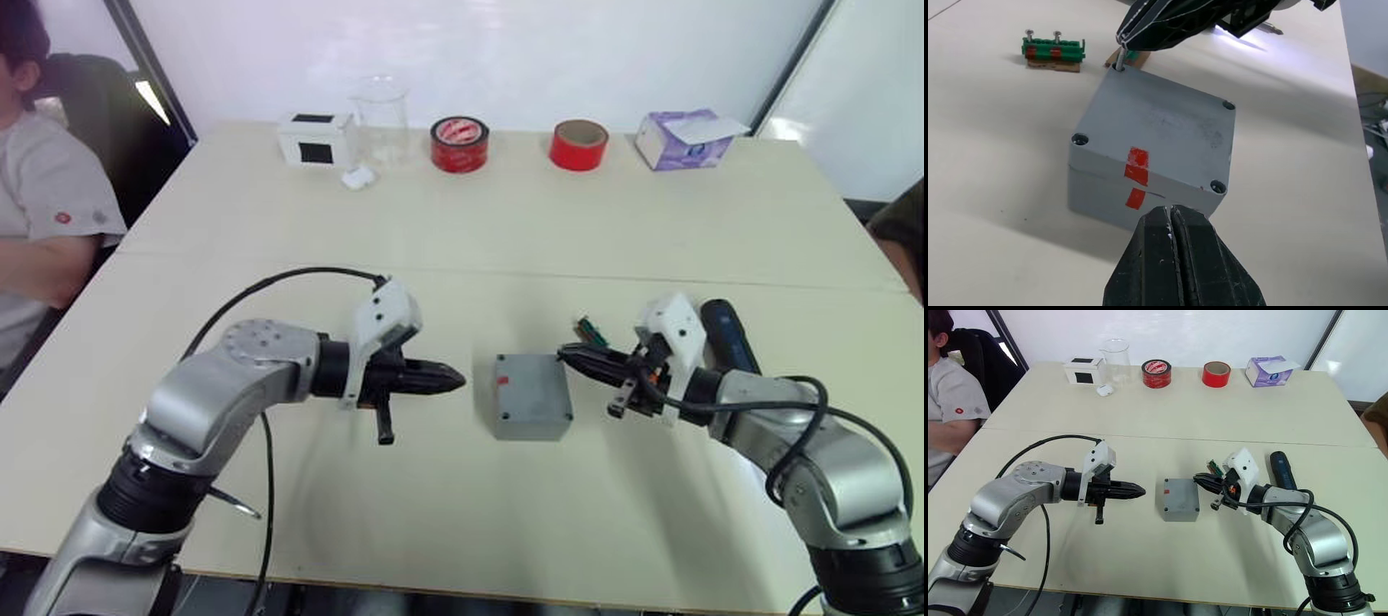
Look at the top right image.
### From this vantage point, how far off is the lid at (1159,136)?
5.8 inches

### how wide would u say the lid at (1159,136) is
2.8 inches

